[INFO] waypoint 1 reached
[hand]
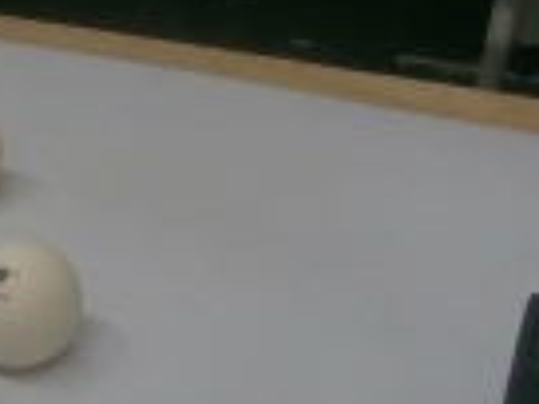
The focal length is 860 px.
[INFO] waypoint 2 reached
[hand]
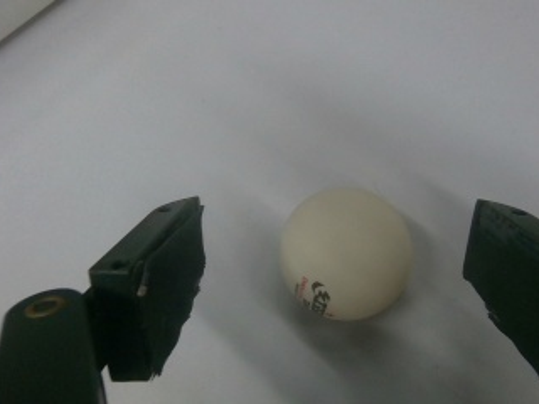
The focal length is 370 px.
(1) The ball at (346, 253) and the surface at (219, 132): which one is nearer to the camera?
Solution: The ball at (346, 253), by the look of it.
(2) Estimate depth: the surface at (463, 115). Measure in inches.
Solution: 5.8 in from the camera.
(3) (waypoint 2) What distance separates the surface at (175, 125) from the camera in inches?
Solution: Close to 6.7 in.
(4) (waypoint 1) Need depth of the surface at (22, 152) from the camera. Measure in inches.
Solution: Around 15.7 in.
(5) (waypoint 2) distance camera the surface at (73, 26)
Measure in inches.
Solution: About 8.2 in.
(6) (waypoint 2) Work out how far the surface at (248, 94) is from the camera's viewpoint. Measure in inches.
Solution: Roughly 6.7 in from the viewpoint.
